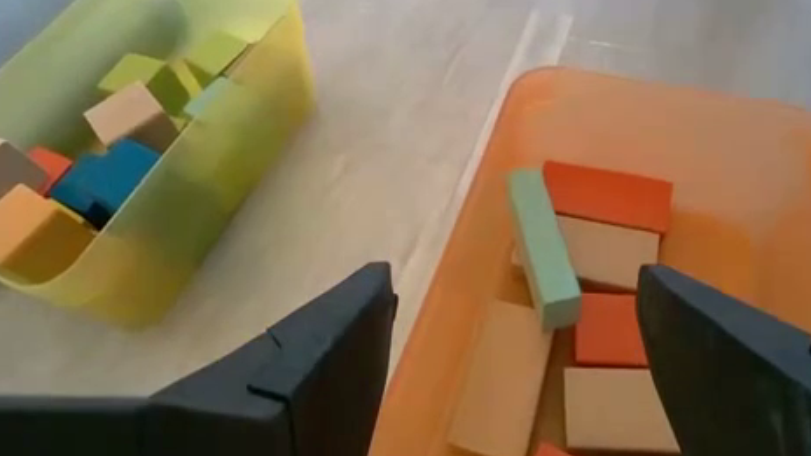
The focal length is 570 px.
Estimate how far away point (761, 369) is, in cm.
6.7
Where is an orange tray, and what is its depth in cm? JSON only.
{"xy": [747, 152], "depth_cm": 23.6}
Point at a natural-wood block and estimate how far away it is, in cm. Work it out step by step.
Position in the image: (499, 400)
Edge pixels: (466, 370), (538, 392)
Size in the image = sqrt((538 - 466)^2 + (392 - 370)^2) = 75 px
True size: about 2.9 cm
Depth = focal length * true size / size in the image = 570 * 2.9 / 75 = 22.0 cm
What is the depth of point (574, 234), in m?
0.250
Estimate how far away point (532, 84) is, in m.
0.240
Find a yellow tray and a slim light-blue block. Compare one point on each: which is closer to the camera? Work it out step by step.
Yellow tray: pixel (156, 4), depth: about 33.8 cm
Slim light-blue block: pixel (553, 282), depth: about 21.0 cm
Comparison: 21.0 < 33.8
Closer to the camera: slim light-blue block
